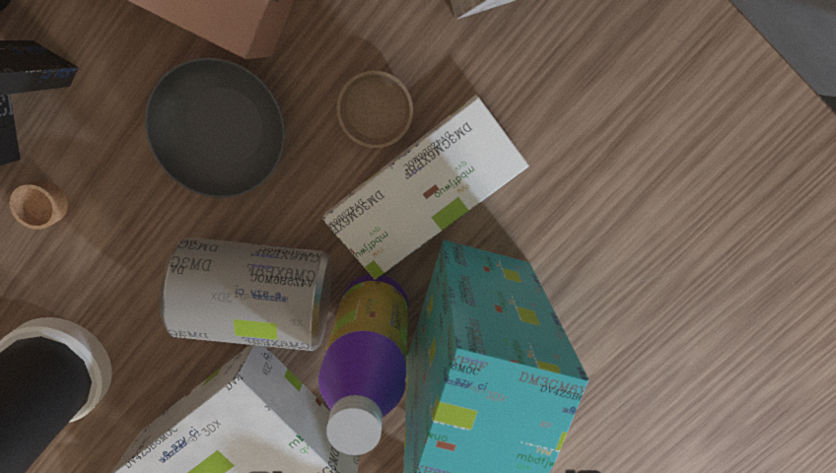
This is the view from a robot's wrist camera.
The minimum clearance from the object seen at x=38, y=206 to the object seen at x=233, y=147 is 0.09 m.
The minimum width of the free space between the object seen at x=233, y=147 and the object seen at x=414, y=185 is 0.05 m.
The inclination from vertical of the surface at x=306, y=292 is 58°.
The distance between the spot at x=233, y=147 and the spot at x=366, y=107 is 0.10 m.
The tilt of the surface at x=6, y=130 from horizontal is 90°.
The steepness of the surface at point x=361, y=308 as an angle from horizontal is 90°.
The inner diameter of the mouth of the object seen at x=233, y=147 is 0.10 m.
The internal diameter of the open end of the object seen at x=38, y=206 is 0.03 m.
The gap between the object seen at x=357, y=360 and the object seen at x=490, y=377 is 0.01 m.
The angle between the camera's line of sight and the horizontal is 72°.
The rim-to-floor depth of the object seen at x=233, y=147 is 0.02 m.
